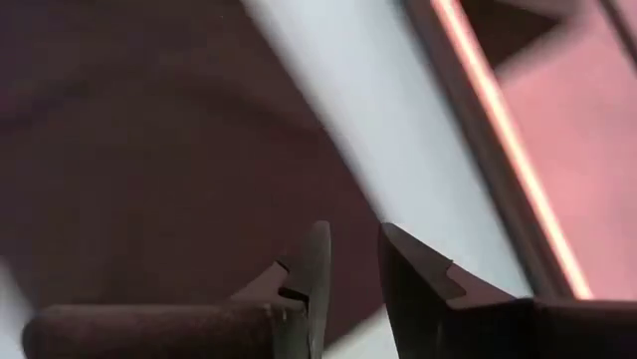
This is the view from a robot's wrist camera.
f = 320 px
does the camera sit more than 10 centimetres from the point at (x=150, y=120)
yes

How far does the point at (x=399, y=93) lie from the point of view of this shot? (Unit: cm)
approximately 24.2 centimetres

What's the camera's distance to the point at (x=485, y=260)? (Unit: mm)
approximately 237 millimetres

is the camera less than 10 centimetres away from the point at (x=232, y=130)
no

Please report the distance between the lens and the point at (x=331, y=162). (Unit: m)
approximately 0.231 metres

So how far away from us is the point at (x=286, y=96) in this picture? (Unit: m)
approximately 0.232 metres

